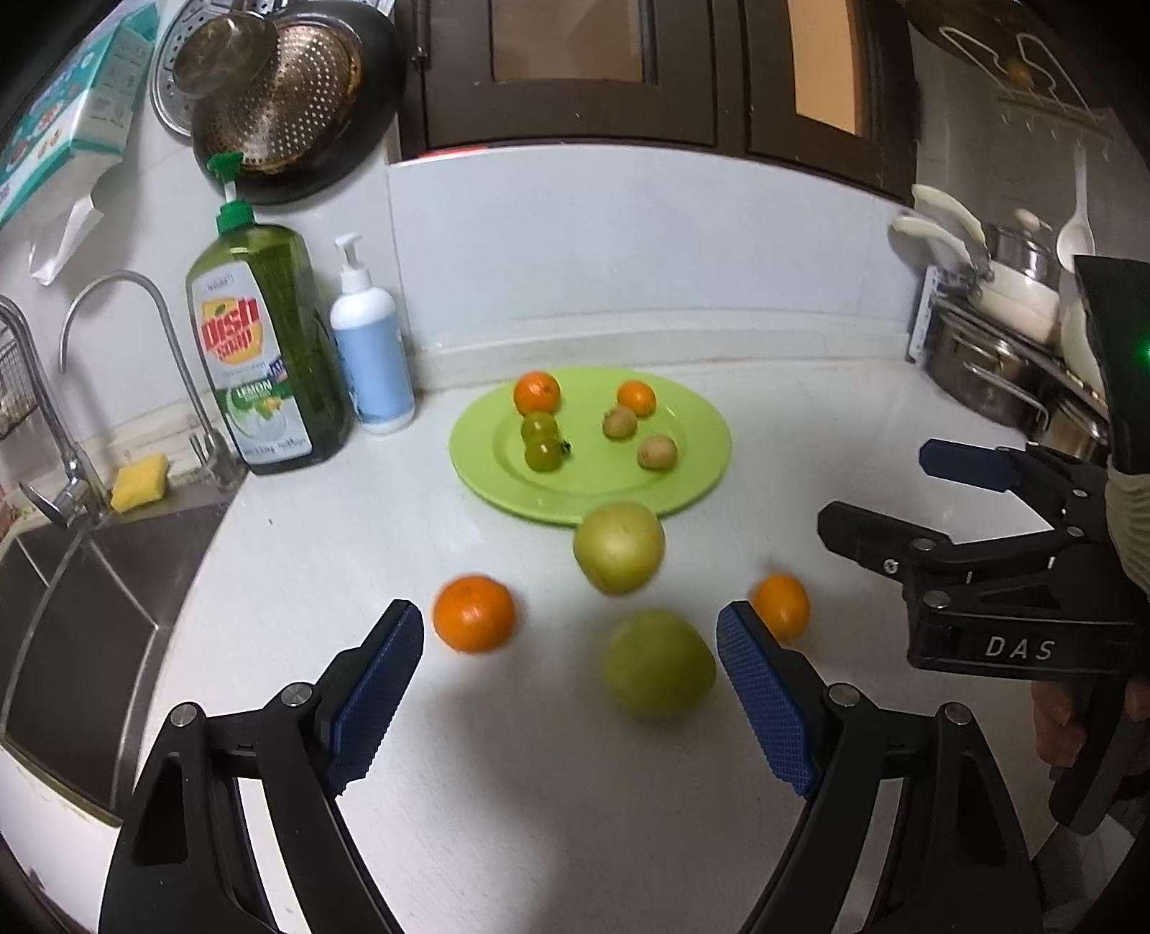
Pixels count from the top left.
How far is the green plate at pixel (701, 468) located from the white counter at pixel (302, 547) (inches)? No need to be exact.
approximately 12 inches
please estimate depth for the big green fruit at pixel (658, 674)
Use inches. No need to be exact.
approximately 6 inches
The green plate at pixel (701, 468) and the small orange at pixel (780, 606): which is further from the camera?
the green plate
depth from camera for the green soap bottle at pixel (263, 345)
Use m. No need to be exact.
approximately 0.28 metres
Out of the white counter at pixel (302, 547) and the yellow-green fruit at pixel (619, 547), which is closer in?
the yellow-green fruit
